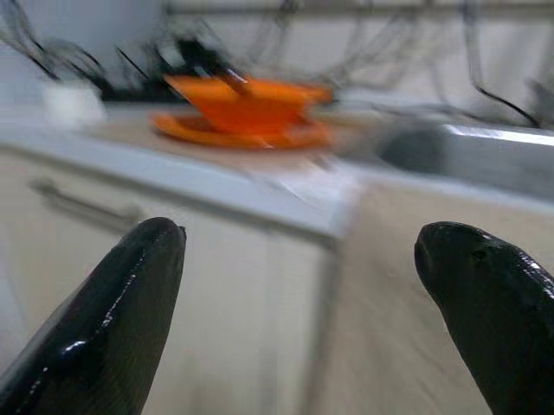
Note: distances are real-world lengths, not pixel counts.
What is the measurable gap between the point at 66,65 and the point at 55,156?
42.6 cm

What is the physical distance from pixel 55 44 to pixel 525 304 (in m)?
0.922

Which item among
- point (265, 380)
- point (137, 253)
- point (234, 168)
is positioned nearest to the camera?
point (137, 253)

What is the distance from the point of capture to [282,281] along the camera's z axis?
1.167ft

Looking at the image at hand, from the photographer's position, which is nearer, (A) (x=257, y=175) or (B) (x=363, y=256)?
(B) (x=363, y=256)

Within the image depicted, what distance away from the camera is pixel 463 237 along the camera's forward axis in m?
0.084

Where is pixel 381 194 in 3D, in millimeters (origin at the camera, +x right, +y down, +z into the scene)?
(82, -7, 270)

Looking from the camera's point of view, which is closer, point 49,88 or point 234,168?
point 234,168

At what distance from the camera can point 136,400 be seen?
0.069 meters

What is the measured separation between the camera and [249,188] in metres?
0.319

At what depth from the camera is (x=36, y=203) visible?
1.746ft

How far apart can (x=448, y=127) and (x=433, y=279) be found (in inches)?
24.22

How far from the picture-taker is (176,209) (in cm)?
38.4

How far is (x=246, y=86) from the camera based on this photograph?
14.32 inches

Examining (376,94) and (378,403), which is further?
(376,94)

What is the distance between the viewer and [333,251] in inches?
11.17

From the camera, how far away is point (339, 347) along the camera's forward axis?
1.058 feet

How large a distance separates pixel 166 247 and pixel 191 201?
0.934 ft

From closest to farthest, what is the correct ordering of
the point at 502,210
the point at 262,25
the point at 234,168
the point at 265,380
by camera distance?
1. the point at 502,210
2. the point at 234,168
3. the point at 265,380
4. the point at 262,25

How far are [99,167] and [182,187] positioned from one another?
13.3 centimetres

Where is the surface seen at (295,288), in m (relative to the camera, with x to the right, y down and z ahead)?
(0.019, 0.087, 0.350)

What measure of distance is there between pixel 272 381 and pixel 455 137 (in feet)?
1.675

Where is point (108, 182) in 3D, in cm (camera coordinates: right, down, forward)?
(-20.2, -2.4, 41.9)
